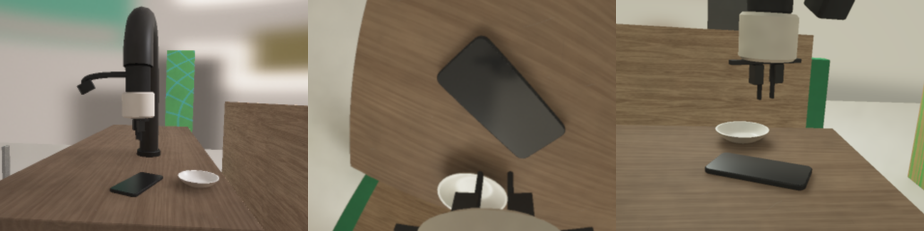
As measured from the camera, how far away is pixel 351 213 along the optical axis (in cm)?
127.4

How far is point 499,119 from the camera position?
24.9 cm

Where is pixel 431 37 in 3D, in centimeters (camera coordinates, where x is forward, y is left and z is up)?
(22.4, 3.4, 8.0)

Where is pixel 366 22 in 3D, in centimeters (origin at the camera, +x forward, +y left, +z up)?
(22.9, 11.3, 10.2)

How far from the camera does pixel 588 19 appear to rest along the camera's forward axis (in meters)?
0.179

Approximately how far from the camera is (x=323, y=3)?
1.060 m

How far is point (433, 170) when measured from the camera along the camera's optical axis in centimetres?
32.6

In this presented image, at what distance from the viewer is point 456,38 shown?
0.722 feet

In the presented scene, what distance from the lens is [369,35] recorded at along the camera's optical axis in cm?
23.7

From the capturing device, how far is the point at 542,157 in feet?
0.904

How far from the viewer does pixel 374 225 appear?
552mm
